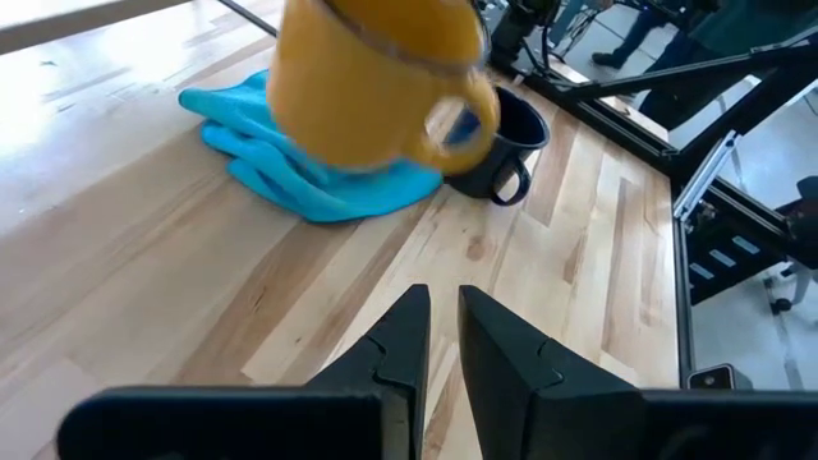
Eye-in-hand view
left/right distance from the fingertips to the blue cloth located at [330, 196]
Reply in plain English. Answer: It's 3 in to the left.
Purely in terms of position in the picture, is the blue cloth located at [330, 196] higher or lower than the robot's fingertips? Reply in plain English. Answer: In the picture, the blue cloth located at [330, 196] appears higher than the robot's fingertips.
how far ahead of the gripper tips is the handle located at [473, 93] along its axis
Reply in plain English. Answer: 5 in or so.
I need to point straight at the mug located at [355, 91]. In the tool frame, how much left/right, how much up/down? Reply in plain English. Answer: The alignment correction needed for the mug located at [355, 91] in the gripper's own frame is 1 in to the left and 2 in up.
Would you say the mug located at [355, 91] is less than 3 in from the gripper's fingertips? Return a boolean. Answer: False
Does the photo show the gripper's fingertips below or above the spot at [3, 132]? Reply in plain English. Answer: In the photo, the gripper's fingertips are below the spot at [3, 132].
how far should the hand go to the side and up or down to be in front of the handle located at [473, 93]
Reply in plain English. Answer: Slide 1 in to the right and 2 in up.
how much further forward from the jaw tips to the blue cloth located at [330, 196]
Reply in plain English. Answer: Something like 10 in.
